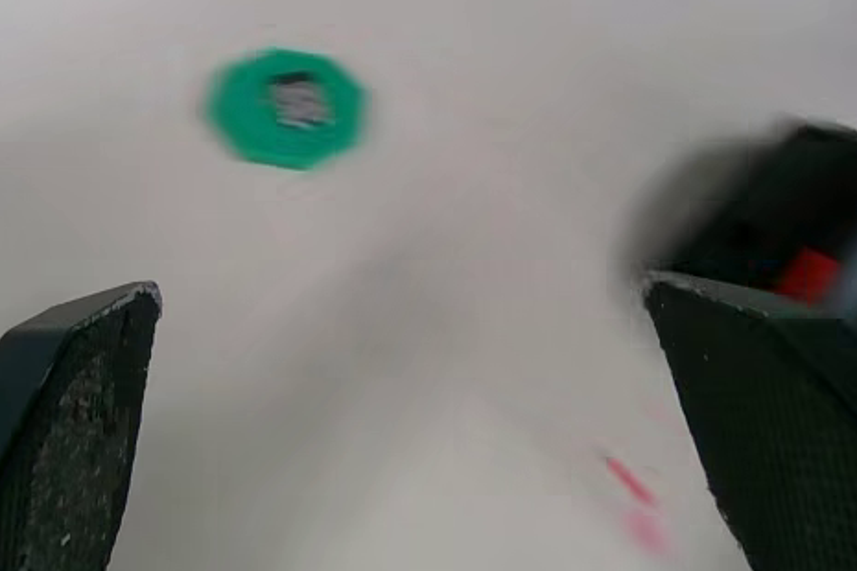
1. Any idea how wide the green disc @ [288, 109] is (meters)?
0.050 m wide.
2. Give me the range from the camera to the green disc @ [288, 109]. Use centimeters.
The depth is 23.4 cm.
